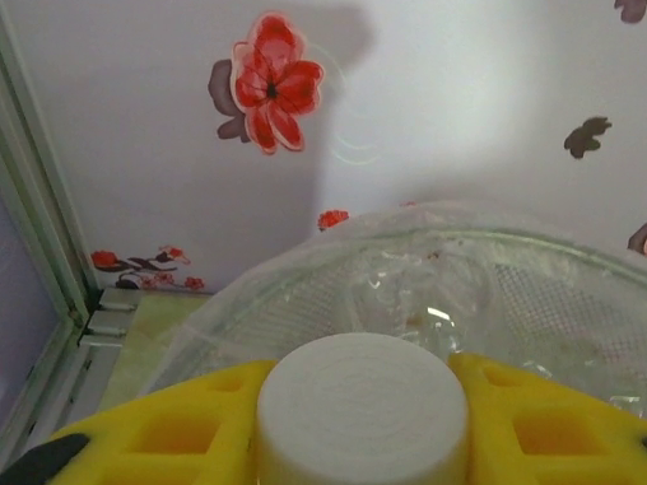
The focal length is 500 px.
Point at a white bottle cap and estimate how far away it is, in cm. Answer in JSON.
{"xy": [363, 413], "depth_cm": 7.1}
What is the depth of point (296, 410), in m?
0.071
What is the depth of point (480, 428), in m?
0.068
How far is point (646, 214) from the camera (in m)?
0.477
